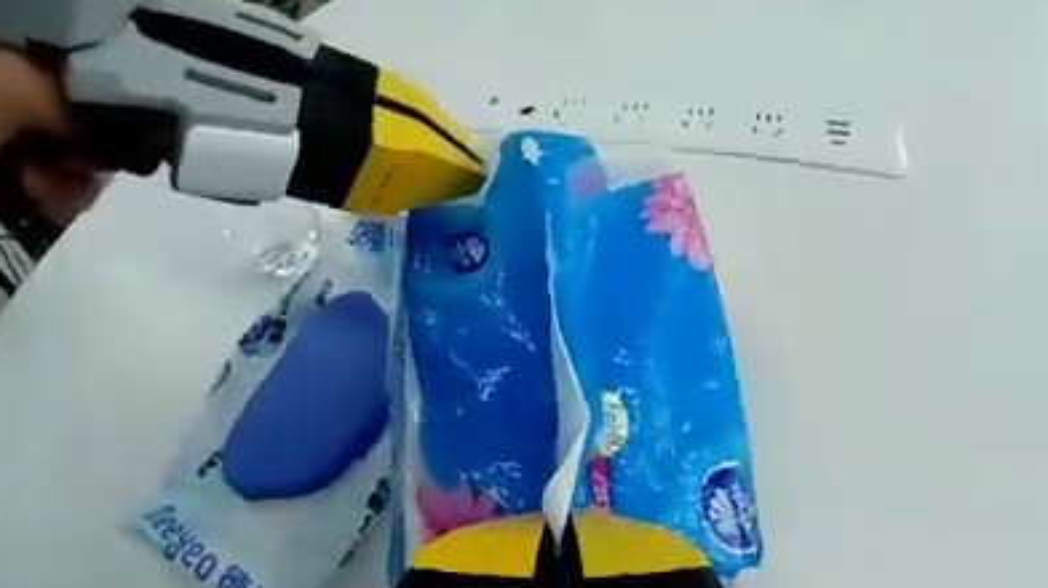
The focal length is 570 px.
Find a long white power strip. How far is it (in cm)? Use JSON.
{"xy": [840, 142], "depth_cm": 29.9}
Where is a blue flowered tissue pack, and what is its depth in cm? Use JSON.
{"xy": [634, 410], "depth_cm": 14.3}
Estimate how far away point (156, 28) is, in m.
0.124
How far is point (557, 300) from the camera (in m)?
0.147
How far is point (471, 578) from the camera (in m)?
0.082
